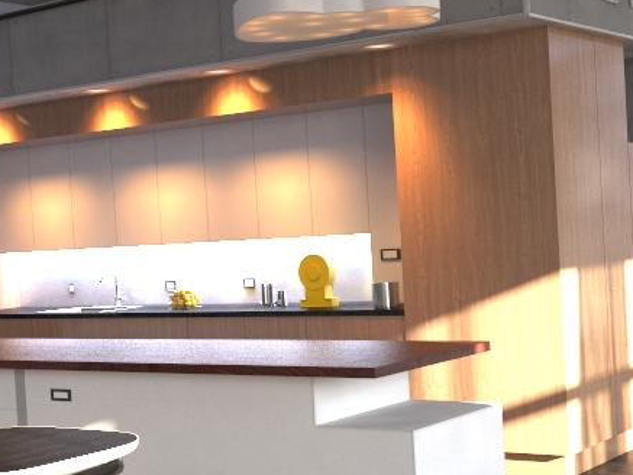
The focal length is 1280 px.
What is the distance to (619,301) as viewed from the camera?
27.6 ft

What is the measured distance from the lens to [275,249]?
9.81 m

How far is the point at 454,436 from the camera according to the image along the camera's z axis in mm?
6154

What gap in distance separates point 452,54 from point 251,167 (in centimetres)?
217

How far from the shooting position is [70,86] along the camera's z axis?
9211 millimetres

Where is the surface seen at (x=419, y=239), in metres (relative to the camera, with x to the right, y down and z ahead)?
(0.65, 0.02, 8.19)

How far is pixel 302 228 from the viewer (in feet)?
30.8

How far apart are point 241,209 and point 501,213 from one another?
2.49 m

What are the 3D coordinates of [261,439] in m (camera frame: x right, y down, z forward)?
(-0.27, 1.00, 6.33)

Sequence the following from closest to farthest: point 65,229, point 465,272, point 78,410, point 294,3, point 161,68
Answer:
point 294,3
point 78,410
point 465,272
point 161,68
point 65,229

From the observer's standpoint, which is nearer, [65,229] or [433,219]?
[433,219]

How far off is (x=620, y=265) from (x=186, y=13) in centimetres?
331

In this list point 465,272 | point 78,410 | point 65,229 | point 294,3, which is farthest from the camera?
point 65,229

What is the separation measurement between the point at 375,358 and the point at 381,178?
297 cm

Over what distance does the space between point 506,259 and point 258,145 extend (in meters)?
2.47

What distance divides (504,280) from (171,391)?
2323mm

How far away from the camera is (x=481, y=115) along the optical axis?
7.92m

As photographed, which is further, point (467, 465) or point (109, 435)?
point (467, 465)

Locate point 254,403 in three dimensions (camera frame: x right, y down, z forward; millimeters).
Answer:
(-310, 824, 6341)

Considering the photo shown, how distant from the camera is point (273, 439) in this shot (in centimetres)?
629

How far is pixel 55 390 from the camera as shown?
713 centimetres

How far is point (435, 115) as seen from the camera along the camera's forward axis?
8.09 m
